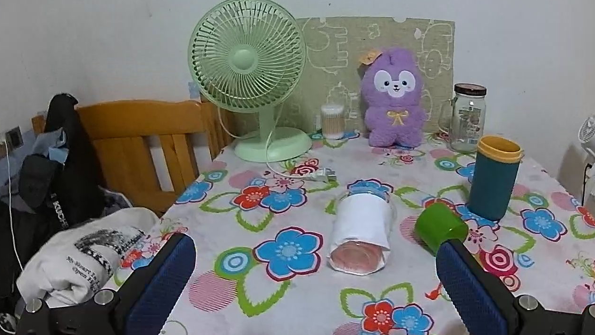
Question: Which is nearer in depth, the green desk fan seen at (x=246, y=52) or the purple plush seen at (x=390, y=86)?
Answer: Looks like the green desk fan.

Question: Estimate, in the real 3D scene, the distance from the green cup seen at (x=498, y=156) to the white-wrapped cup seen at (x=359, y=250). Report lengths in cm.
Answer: Approximately 21.5 cm.

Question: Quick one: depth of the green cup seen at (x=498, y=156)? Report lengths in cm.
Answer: Roughly 31.7 cm from the viewpoint.

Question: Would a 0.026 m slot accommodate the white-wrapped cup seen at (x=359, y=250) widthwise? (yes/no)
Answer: No

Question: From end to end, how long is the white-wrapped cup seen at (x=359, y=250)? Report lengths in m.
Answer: My estimate is 0.093 m.

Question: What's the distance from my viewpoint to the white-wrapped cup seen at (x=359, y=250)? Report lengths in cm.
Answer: The depth is 27.9 cm.

